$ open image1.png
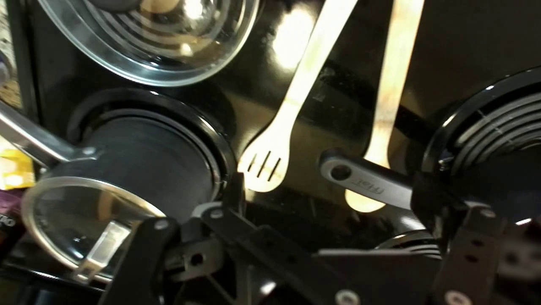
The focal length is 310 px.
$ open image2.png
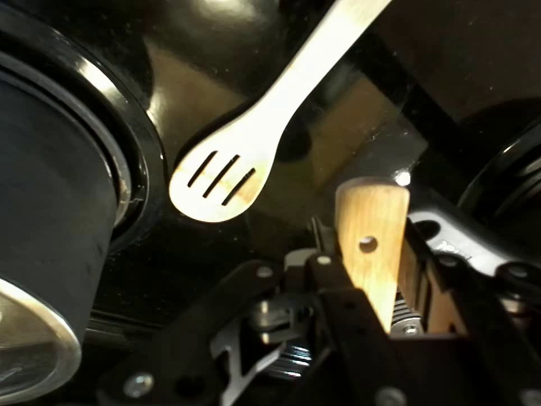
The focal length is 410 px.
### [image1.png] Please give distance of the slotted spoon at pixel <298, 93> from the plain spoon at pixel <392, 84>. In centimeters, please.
9.7

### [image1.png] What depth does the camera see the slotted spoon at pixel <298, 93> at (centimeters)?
33.4

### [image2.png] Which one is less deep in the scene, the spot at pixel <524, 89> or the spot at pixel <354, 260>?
spot at pixel <354, 260>

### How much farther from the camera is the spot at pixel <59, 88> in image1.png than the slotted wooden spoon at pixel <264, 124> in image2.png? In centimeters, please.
11.2

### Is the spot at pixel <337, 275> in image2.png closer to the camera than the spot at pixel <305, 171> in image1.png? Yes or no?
Yes

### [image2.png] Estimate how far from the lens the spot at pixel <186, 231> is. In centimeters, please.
34.8

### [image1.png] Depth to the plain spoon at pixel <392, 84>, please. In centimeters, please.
31.6

